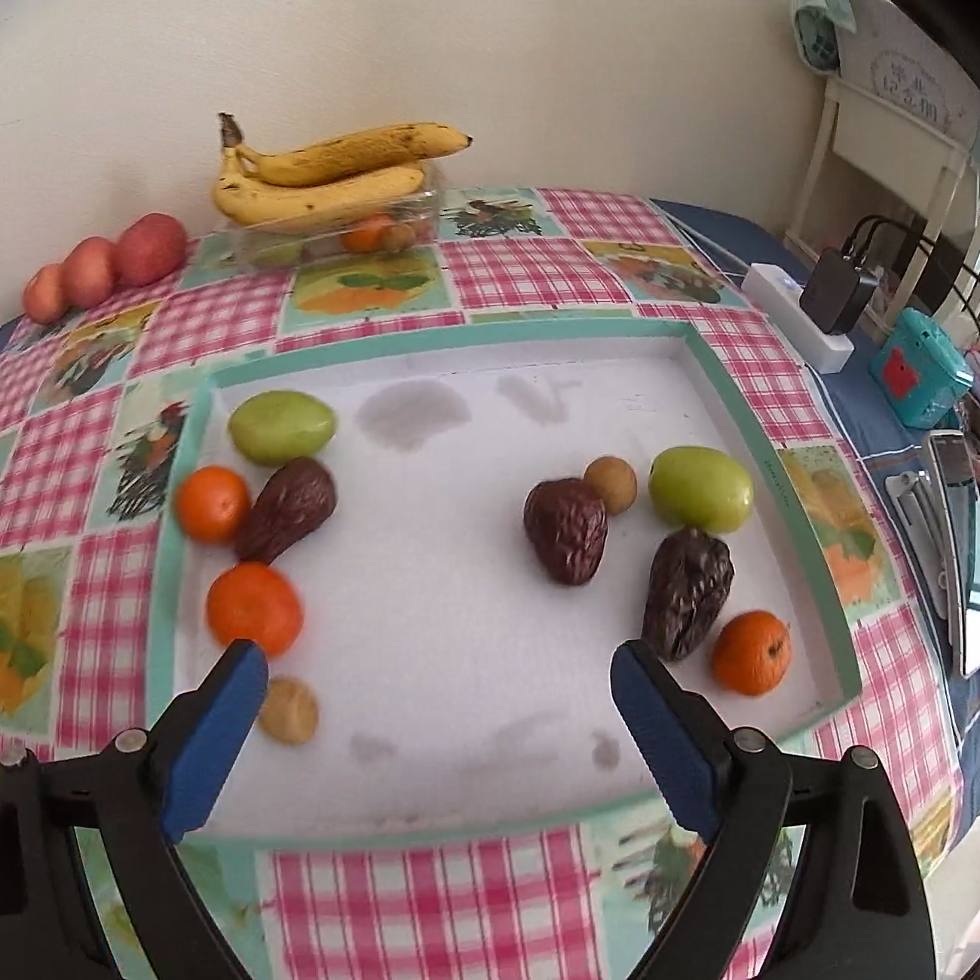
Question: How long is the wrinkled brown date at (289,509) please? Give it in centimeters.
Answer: 5.3 centimeters

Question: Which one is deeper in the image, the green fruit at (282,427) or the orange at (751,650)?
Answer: the green fruit

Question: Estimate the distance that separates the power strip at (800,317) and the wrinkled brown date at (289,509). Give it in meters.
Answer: 0.391 meters

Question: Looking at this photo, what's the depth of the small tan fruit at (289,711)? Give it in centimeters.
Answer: 14.8 centimeters

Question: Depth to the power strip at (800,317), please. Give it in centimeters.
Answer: 25.7 centimeters

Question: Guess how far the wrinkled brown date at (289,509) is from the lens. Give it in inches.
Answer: 7.2 inches

